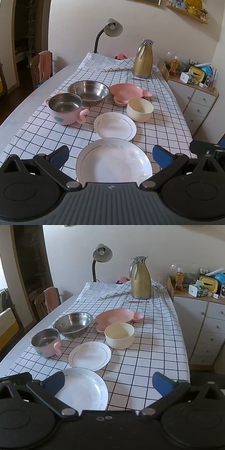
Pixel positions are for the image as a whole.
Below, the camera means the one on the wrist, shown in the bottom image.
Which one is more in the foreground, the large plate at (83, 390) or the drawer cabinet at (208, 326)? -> the large plate
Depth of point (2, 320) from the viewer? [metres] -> 1.565 metres
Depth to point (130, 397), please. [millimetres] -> 356 millimetres
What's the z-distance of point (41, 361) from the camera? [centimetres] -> 49.6 centimetres
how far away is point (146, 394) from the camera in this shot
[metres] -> 0.358 metres
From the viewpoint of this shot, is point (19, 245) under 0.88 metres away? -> no
